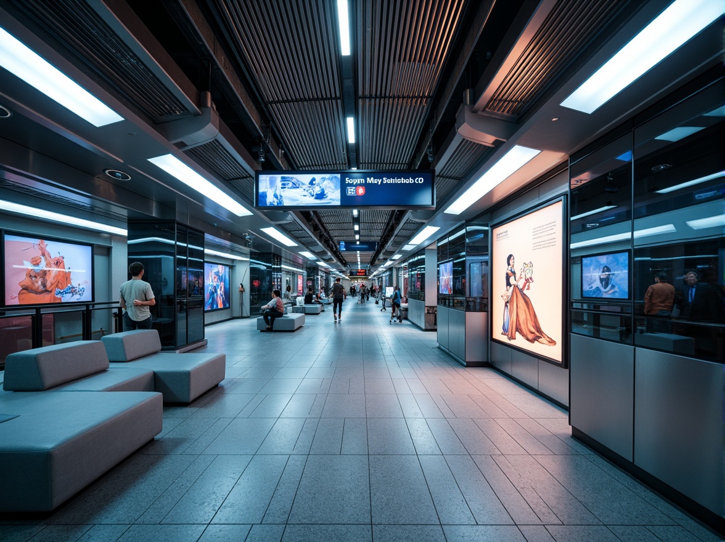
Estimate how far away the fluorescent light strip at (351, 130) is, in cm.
443.8
